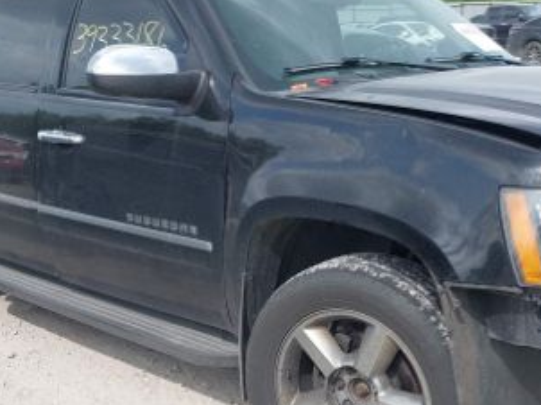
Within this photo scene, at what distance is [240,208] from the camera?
3432mm

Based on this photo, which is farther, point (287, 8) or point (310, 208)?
point (287, 8)

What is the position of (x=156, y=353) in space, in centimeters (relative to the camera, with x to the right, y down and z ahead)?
(-57, 76, 481)

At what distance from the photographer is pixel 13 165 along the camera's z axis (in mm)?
4568

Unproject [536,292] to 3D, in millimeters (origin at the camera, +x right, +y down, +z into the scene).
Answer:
(770, 262, 2716)

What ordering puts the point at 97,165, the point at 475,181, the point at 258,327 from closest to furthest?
the point at 475,181
the point at 258,327
the point at 97,165

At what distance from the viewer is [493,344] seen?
2.88m

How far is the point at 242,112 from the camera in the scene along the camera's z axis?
3442 mm

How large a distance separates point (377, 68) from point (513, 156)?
118cm

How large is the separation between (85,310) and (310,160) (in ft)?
5.10

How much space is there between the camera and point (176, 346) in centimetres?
375

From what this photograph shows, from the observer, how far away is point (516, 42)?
2288cm

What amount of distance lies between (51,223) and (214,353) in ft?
3.88

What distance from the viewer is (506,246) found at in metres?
2.70

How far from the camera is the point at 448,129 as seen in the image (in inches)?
114

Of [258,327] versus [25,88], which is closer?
[258,327]

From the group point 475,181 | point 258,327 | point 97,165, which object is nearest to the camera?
point 475,181

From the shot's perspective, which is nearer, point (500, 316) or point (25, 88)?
point (500, 316)

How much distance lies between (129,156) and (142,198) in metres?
0.18

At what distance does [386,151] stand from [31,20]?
233cm

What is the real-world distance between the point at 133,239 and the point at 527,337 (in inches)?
70.1

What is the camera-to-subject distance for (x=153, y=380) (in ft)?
14.7

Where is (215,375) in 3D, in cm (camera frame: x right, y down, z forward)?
(-26, 82, 455)
